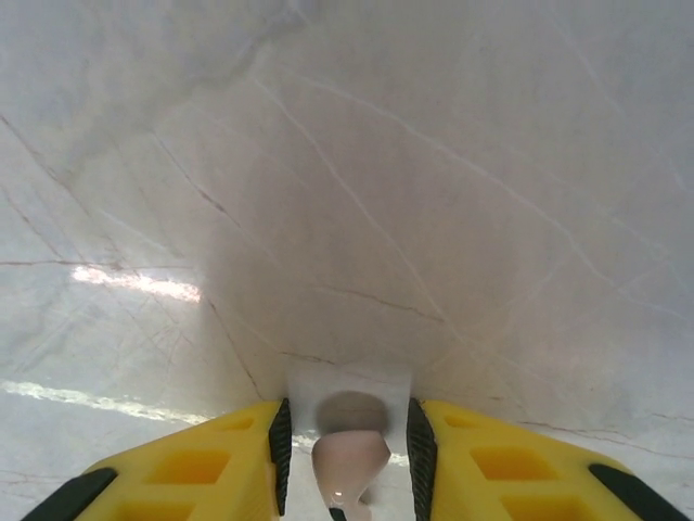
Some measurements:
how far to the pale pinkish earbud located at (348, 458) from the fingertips About 0.7 cm.
